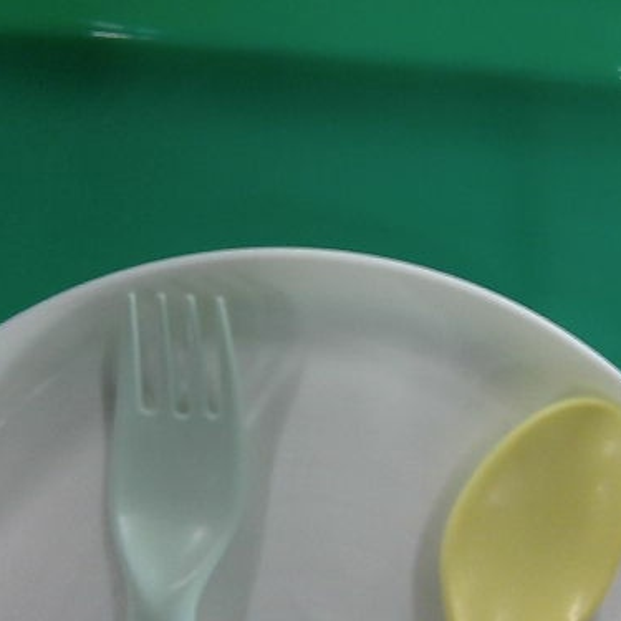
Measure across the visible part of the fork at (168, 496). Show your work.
Real size ~ 2.5 cm
Edges: (110, 496), (240, 496)
Apparent size = 240 - 110 = 130 px
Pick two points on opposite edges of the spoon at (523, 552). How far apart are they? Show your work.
Real size ~ 3.2 cm
Edges: (450, 518), (606, 591)
Apparent size = sqrt((606 - 450)**2 + (591 - 518)**2) = 172 px
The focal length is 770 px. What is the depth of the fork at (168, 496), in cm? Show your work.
Depth = focal length * real size / apparent size = 770 * 2.5 / 130 = 14.8 cm
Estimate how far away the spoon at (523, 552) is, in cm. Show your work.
Depth = focal length * real size / apparent size = 770 * 3.2 / 172 = 14.3 cm
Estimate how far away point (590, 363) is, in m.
0.139
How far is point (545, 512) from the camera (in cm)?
14.6
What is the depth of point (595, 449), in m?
0.144
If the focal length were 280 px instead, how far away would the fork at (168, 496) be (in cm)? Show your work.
Depth = focal length * real size / apparent size = 280 * 2.5 / 130 = 5.4 cm
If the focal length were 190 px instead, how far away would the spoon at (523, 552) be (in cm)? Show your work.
Depth = focal length * real size / apparent size = 190 * 3.2 / 172 = 3.5 cm
